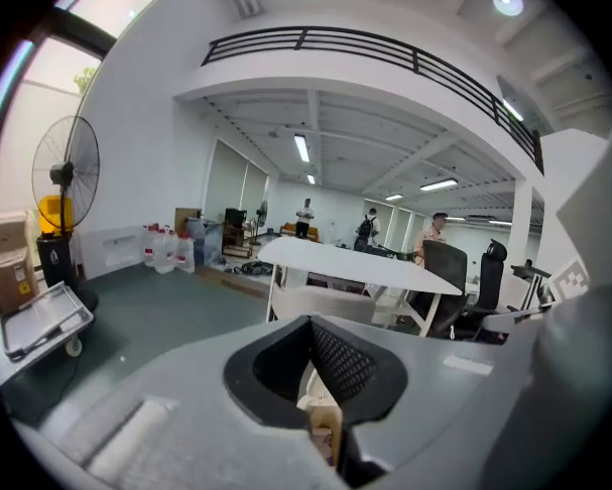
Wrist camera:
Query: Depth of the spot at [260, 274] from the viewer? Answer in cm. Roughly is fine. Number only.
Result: 284
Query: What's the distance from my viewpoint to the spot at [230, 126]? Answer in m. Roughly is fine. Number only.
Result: 2.69
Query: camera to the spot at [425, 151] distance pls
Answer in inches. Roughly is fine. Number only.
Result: 78
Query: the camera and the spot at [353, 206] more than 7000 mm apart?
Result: no
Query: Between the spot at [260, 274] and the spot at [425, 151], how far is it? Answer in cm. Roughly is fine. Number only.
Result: 378
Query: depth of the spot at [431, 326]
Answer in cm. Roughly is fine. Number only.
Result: 81
